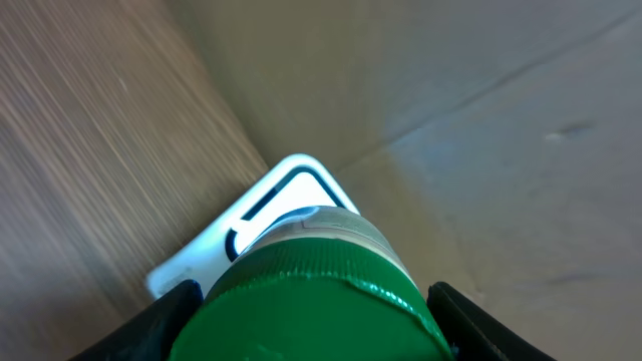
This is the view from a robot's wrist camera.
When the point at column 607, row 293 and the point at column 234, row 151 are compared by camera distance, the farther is the point at column 234, row 151.
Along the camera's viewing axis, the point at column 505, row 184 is 222 mm out.
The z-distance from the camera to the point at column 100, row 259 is 199 mm.
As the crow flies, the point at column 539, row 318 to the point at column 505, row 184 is 112 mm.
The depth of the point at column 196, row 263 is 183 mm.
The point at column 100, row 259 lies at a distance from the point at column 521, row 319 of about 303 mm.
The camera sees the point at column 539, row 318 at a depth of 244 mm.
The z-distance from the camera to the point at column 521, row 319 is 251 mm.
